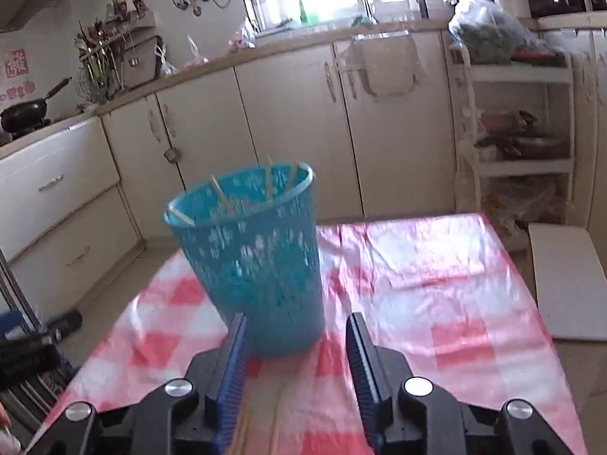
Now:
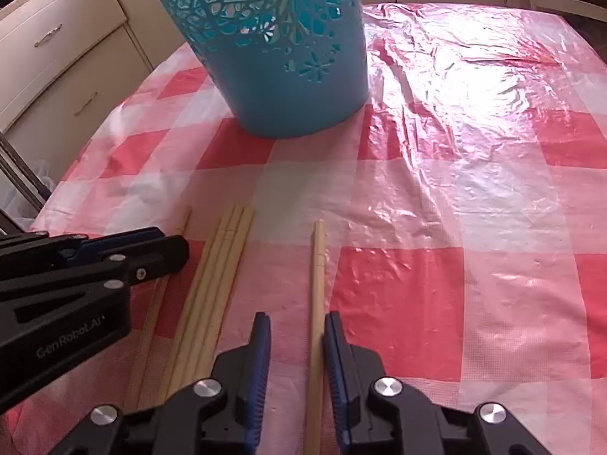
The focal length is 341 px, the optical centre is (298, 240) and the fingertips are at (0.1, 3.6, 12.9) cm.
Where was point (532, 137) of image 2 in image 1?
[431, 349]
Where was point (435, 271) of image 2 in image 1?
[358, 445]
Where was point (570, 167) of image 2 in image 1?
[455, 367]
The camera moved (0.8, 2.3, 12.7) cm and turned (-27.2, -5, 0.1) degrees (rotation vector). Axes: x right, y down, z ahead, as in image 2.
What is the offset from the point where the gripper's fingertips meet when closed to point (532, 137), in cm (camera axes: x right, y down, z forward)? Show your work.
Match in image 1: (431, 349)
Lens distortion: too large to triangulate
Estimated depth ~ 15.9 cm
Right of the camera ~ 13.7 cm
Down from the camera ~ -6.1 cm
From the fingertips = (right, down, depth) - fingertips = (13.7, -6.1, 15.9) - (0.1, 3.6, 12.9) = (13.6, -9.7, 3.0) cm
Is that point where the fingertips would close? no
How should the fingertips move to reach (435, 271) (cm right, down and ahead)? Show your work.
Match in image 1: (358, 445)
Lens distortion: noticeable, but triangulation still works here
Corrected for the turn = (358, 445) rotated by (27.2, 5, -0.1) degrees = (379, 264)
Shift in x = 379 - 435 = -56 px
Pixels from centre = 379 - 298 = 81 px
Depth = (focal length * move right - pixels from centre * move ahead) / shift = (341 * 0.8 - 81 * 12.7) / (-56) = (272.8 - 1028.7) / (-56) = -755.9 / (-56) = 13.5 cm
Right of the camera ~ 5.8 cm
Down from the camera ~ 1.3 cm
From the fingertips = (right, down, depth) - fingertips = (5.8, 1.3, 13.5) - (0.1, 3.6, 12.9) = (5.7, -2.3, 0.6) cm
Is that point where the fingertips would close? no
